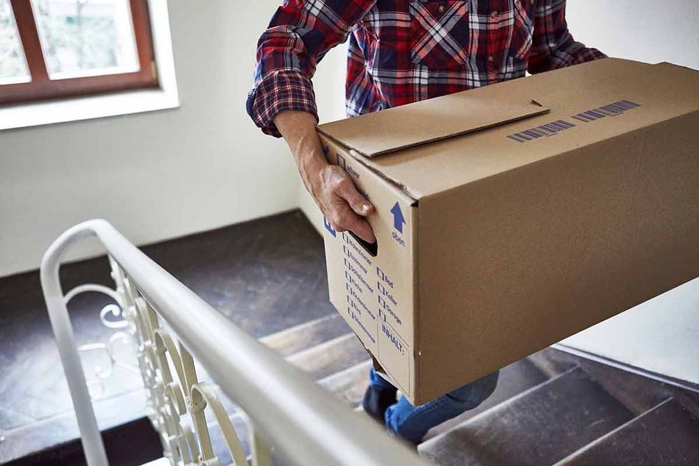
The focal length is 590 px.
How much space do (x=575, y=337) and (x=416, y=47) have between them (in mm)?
960

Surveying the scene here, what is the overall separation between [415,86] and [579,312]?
449 mm

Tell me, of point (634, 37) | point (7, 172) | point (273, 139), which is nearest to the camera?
point (634, 37)

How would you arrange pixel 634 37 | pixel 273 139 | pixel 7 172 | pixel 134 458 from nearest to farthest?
1. pixel 634 37
2. pixel 134 458
3. pixel 7 172
4. pixel 273 139

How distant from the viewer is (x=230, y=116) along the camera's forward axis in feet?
8.92

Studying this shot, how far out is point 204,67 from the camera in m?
2.57

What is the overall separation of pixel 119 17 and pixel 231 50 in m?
0.51

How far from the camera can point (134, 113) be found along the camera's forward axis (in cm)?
252

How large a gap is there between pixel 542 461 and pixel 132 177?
2.09m

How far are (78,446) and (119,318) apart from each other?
0.65 meters

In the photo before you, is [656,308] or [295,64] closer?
[295,64]

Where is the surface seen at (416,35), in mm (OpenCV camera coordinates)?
(109, -322, 958)

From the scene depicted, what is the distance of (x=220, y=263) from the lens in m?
2.74

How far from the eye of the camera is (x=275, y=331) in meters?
2.35

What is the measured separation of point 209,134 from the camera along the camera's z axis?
2.71 m

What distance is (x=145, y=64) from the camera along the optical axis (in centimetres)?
265

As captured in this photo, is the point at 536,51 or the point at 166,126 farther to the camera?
the point at 166,126

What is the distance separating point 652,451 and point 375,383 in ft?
1.97

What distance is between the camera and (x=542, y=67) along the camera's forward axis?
4.04 ft

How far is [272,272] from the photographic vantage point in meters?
2.69

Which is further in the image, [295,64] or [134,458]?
[134,458]

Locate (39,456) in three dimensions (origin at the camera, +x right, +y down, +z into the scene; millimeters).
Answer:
(-958, 690, 1813)

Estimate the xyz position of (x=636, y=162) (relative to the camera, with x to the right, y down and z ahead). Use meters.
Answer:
(0.37, -0.09, 0.75)
